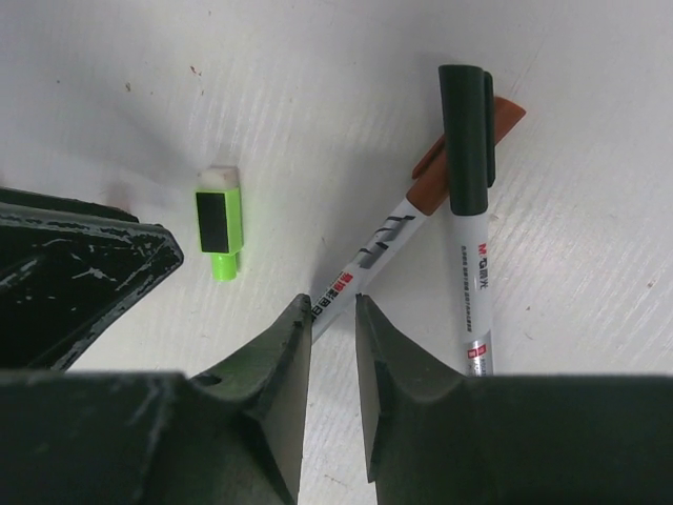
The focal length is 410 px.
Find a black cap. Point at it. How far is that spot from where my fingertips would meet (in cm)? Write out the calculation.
Where the fingertips would meet: pixel (334, 304), depth ≈ 14.9 cm
Black cap: pixel (468, 107), depth ≈ 11.0 cm
Ahead = object depth - fingertip depth = 11.0 - 14.9 = -3.9 cm
Right of the fingertips ≈ 3.7 cm
Down from the fingertips ≈ -5.8 cm
Distance = √(ahead² + right² + down²) = √((-3.9)² + 3.7² + (-5.8)²) = 7.9 cm
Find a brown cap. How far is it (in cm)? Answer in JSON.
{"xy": [428, 194], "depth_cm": 13.1}
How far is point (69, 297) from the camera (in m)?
0.10
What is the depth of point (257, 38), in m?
0.14
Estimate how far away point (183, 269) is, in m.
0.17
